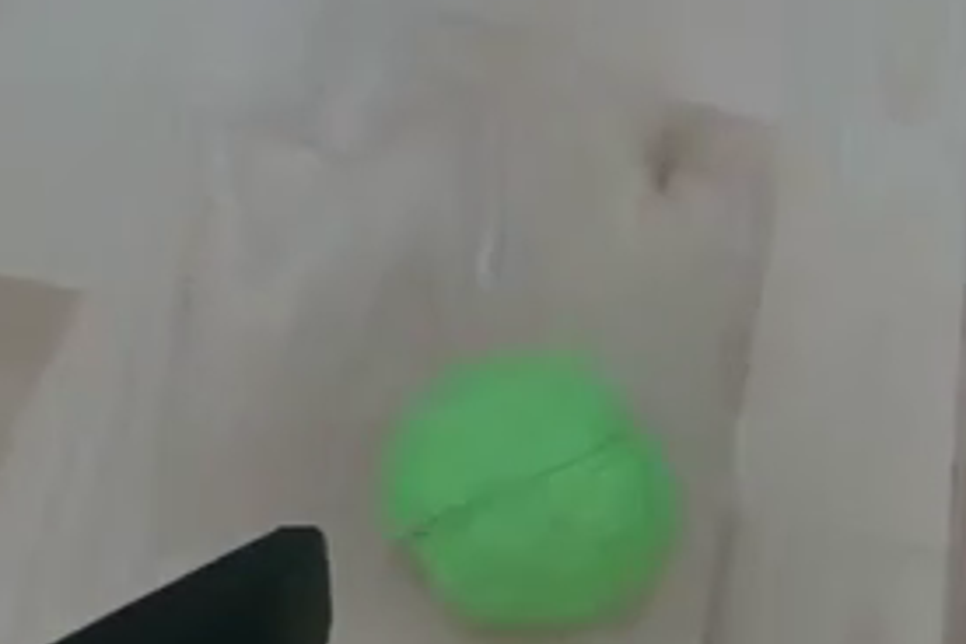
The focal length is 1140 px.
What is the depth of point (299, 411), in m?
0.230
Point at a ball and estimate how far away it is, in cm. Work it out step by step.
Pixel: (530, 505)
Edge pixels: (383, 491), (677, 491)
Size in pixels = 677 − 383 = 294 px
Actual size ≈ 5.0 cm
Distance = focal length × actual size / size in pixels = 1140 × 5.0 / 294 = 19.4 cm
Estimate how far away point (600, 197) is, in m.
0.258
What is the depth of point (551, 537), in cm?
18.8
